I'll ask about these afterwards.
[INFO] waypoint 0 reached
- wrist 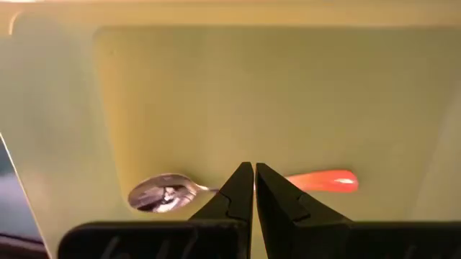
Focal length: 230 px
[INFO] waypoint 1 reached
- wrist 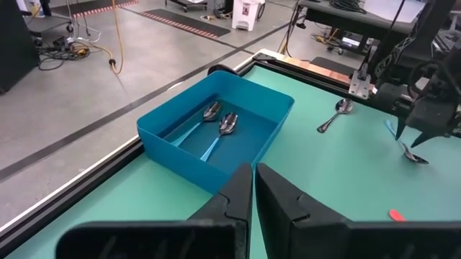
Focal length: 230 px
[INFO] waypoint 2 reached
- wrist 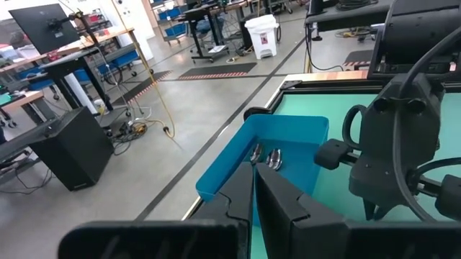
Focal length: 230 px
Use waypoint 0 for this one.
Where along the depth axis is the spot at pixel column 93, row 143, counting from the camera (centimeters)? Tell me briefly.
About 19.2 cm.
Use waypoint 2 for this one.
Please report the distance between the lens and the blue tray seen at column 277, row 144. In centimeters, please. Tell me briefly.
Estimated at 55.7 cm.
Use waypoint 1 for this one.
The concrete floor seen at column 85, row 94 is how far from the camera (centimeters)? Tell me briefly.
It's roughly 192.8 cm from the lens.
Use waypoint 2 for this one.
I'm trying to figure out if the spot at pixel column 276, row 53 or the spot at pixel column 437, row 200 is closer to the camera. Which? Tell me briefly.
The spot at pixel column 437, row 200, it seems.
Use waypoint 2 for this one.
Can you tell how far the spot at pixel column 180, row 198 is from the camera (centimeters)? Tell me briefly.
About 172.7 cm.
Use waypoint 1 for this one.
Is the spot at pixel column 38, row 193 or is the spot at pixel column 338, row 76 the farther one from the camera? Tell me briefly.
It's the spot at pixel column 38, row 193.
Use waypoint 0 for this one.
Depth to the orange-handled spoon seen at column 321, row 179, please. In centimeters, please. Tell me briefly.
Close to 17.0 cm.
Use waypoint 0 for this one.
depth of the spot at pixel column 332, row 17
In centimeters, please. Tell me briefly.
About 13.9 cm.
